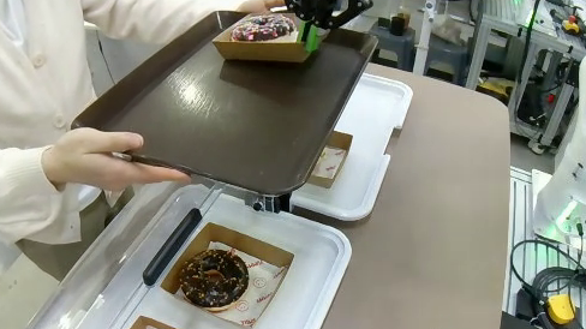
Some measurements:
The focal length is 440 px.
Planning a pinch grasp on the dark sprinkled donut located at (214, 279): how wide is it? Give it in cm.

9.1cm.

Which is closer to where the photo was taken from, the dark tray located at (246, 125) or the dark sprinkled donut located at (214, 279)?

The dark tray.

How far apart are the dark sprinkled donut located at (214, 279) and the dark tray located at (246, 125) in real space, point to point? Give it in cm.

21.0cm.

